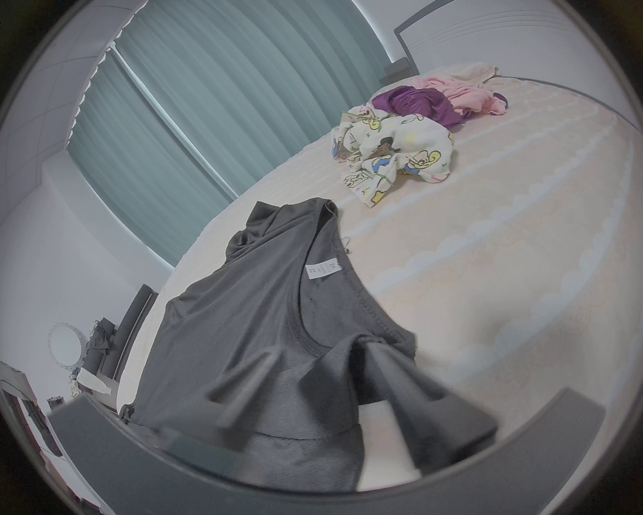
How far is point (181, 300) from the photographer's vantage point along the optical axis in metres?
0.375

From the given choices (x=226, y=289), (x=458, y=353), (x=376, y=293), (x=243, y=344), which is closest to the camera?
(x=458, y=353)

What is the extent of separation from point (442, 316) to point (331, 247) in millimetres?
126

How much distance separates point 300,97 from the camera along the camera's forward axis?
103.7 centimetres

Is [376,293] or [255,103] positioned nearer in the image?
[376,293]

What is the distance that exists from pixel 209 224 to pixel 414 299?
1550mm

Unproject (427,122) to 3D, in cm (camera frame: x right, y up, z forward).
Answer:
(12.7, 16.2, 15.5)

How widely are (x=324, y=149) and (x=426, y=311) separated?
70.4cm

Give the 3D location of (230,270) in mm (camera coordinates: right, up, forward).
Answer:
(-163, -23, 288)

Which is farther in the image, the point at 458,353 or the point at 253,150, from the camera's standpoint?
the point at 253,150

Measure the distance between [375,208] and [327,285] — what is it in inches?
4.27

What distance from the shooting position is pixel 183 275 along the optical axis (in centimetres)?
62.9

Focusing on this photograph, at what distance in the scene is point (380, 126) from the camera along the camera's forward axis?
21.7 centimetres

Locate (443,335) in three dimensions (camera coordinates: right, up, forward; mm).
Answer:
(71, -45, 83)

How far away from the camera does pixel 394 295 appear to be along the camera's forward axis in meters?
0.119

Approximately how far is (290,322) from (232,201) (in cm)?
174.5

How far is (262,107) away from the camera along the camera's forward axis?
1044 millimetres

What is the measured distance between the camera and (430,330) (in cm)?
9.0

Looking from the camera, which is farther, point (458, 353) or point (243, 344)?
point (243, 344)

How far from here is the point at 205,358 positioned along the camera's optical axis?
0.579 ft

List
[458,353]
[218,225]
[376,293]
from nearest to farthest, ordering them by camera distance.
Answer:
[458,353], [376,293], [218,225]

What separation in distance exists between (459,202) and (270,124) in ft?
5.014

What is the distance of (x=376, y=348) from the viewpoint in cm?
9.0
